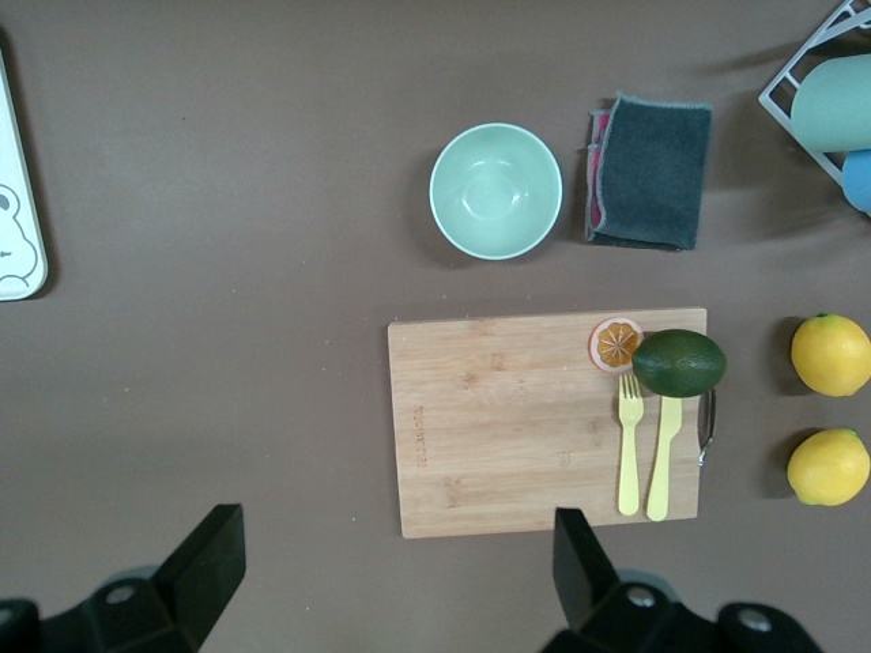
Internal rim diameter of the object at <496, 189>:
110mm
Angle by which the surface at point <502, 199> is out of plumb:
83 deg
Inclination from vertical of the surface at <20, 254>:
88 deg
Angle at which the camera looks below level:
80 deg
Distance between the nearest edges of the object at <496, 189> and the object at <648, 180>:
32mm
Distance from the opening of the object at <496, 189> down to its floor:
38mm
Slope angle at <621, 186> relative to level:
17 deg
